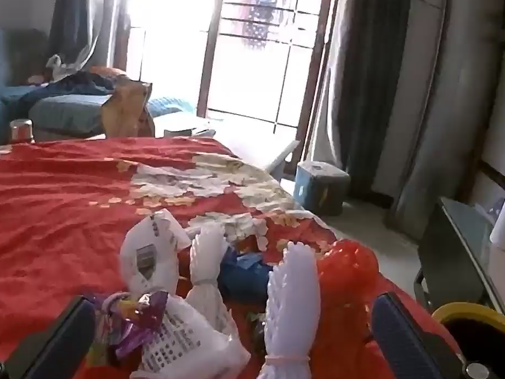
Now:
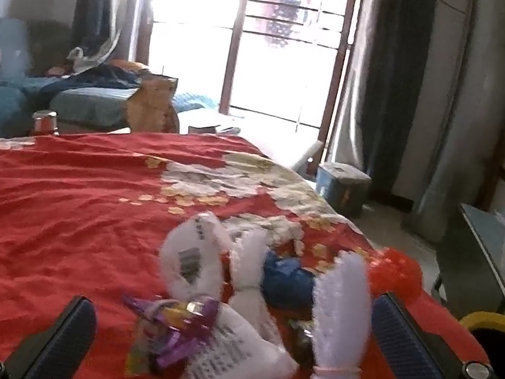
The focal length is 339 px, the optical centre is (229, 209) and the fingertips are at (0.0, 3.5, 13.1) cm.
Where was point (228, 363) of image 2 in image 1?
[178, 352]
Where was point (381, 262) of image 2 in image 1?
[333, 253]
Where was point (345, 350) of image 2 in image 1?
[293, 339]
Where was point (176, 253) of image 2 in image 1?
[134, 250]
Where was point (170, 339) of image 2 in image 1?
[126, 330]
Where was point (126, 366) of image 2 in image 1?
[88, 358]
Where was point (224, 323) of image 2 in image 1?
[175, 314]
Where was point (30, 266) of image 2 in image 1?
[4, 268]
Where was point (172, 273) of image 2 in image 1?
[131, 270]
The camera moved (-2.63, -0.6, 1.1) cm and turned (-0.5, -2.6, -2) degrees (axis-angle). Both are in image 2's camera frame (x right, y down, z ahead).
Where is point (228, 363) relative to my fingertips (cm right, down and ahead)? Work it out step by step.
Same point in image 1: (178, 352)
Lens distortion: too large to triangulate
Depth by eye ≈ 19.7 cm
Right of the camera ≈ -0.1 cm
Down from the camera ≈ 9.7 cm
From the fingertips = (right, down, depth) - fingertips = (-0.1, 9.7, 19.7) - (0.0, 3.5, 13.1) = (-0.1, 6.2, 6.6) cm
Between the fingers? no
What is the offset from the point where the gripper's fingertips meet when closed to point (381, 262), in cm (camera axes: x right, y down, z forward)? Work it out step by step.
Same point in image 1: (333, 253)
Lens distortion: too large to triangulate
Depth by eye ≈ 25.2 cm
Right of the camera ≈ 12.3 cm
Down from the camera ≈ 4.3 cm
From the fingertips = (right, down, depth) - fingertips = (12.3, 4.3, 25.2) - (0.0, 3.5, 13.1) = (12.3, 0.8, 12.1) cm
Between the fingers? no
